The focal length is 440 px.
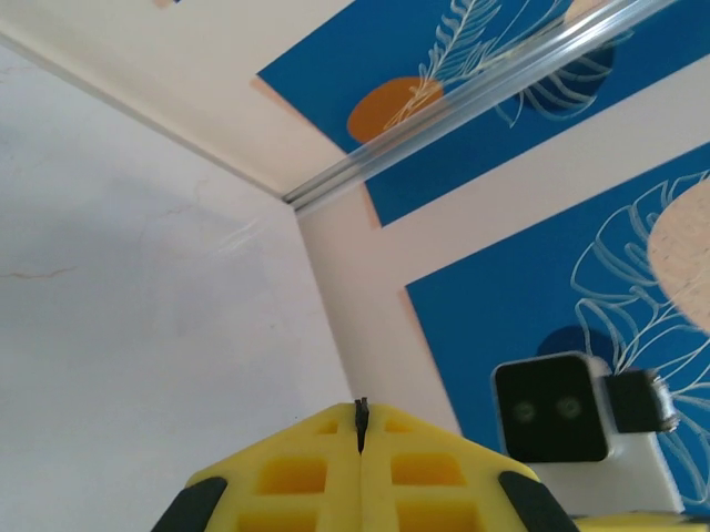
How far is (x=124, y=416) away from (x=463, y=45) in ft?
2.014

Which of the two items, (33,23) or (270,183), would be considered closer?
(33,23)

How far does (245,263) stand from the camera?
0.567m

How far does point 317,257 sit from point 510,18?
467 mm

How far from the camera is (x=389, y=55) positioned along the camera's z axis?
0.591 meters

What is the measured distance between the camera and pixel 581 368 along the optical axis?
17.2 centimetres

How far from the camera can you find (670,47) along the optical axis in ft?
1.979

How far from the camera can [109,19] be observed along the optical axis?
1.392 ft

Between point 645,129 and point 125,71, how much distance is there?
2.191 ft

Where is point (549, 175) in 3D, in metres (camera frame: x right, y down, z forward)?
(0.288, -0.133, 0.645)

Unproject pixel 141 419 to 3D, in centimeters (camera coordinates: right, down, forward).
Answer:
(-16.8, 12.1, 34.0)

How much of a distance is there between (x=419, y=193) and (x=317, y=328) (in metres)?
0.281

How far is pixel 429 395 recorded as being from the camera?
2.143ft

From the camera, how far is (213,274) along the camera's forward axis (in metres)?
0.499

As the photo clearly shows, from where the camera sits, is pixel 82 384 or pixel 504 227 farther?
pixel 504 227

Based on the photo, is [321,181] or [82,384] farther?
[321,181]

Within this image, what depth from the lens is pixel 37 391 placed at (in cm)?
28.4

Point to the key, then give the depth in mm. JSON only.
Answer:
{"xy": [359, 419], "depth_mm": 82}
